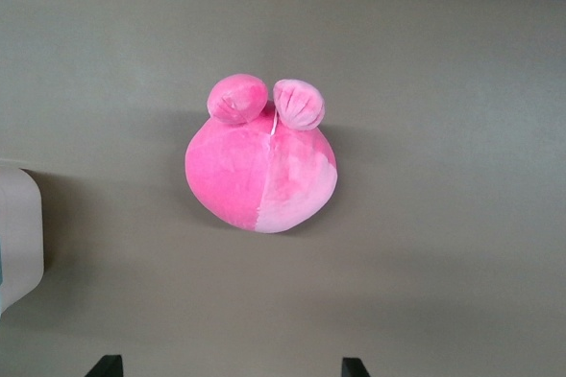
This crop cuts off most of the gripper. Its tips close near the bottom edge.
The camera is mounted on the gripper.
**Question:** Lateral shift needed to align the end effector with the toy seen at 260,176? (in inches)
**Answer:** right by 0.5

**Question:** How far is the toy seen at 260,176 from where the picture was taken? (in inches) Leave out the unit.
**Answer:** 15.5

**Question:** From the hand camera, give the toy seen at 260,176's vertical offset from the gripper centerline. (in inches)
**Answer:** up by 3.6

